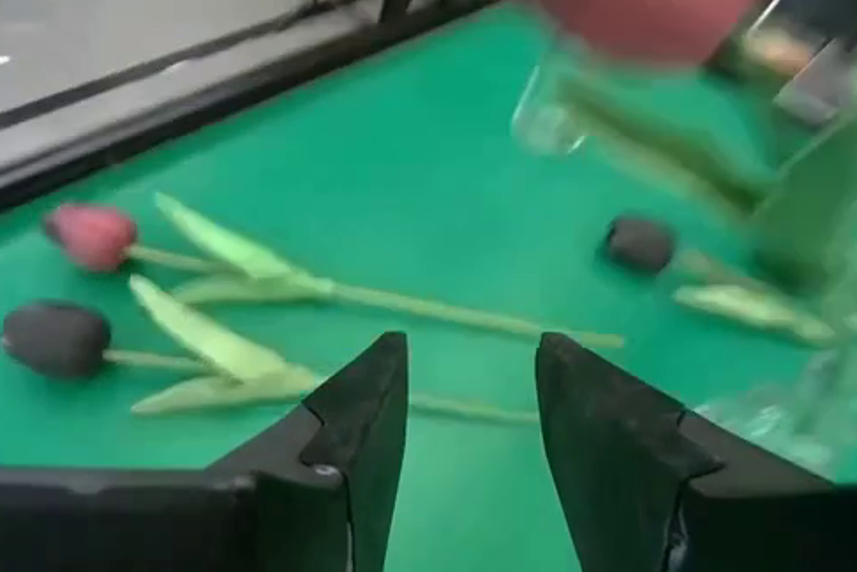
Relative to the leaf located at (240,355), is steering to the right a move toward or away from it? away from
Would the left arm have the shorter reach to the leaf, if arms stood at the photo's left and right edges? yes
